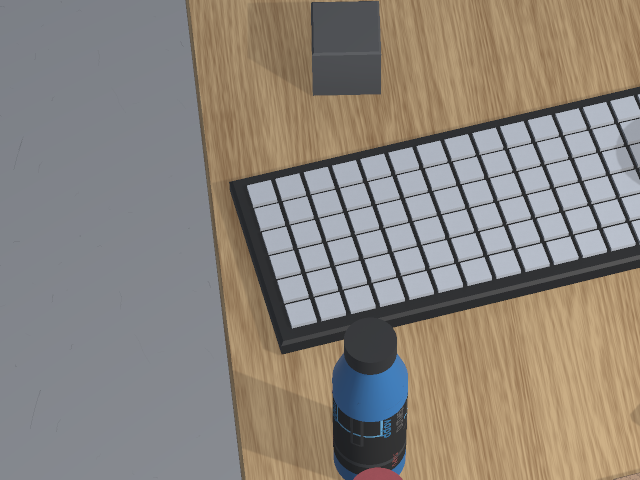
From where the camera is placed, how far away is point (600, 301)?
1567 mm

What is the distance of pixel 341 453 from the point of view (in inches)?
58.07

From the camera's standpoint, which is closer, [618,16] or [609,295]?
[609,295]

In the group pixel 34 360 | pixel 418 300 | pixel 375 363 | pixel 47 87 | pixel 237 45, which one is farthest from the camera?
pixel 47 87

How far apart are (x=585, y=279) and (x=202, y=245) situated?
1.171 metres

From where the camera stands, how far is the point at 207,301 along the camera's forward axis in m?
2.664

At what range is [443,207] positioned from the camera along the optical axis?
1.589 metres

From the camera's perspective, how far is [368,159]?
5.284ft

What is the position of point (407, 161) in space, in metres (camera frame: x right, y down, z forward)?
(0.057, -0.051, 1.609)

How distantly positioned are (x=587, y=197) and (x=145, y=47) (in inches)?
52.50

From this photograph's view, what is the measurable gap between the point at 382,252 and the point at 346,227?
0.096 feet

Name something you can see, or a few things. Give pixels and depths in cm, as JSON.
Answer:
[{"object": "block", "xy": [346, 48], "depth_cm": 162.6}]

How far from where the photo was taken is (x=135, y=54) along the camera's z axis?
285.5 centimetres

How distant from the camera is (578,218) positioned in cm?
158.2

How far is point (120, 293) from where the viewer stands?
2671 mm

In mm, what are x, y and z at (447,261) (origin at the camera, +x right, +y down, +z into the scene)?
(80, 14, 1565)

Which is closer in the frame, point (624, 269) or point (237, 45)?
point (624, 269)

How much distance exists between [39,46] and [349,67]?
1280 mm
